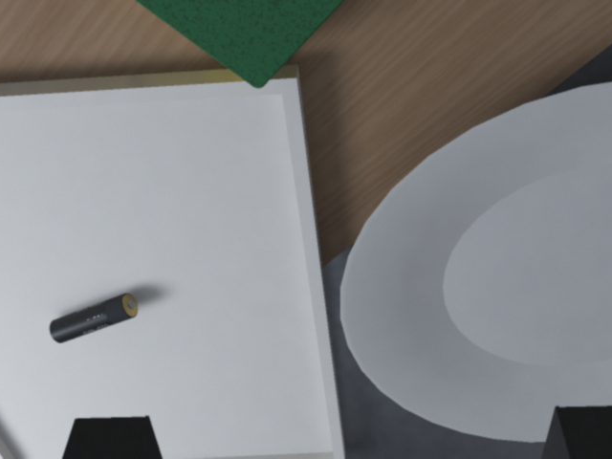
Q1. Along the tool's pointing axis, how far past the tip is the tray near (154, 229)? Tell me briefly.
A1. Around 20.7 centimetres forward.

Q2. Measure how far the battery near (94, 317) is from the gripper's fingertips. Tell me briefly.
A2. Approximately 29.4 centimetres.

Q3. Give me the depth of the plate near (566, 262). Tell me briefly.
A3. Close to 38.9 centimetres.

Q4. Do we move right or left to line up with the tray near (154, 229)? Tell me briefly.
A4. That's left.

Q5. Give the along-axis distance from the fingertip plane to pixel (445, 264). Tell me briefly.
A5. Roughly 20.6 centimetres ahead of the tips.

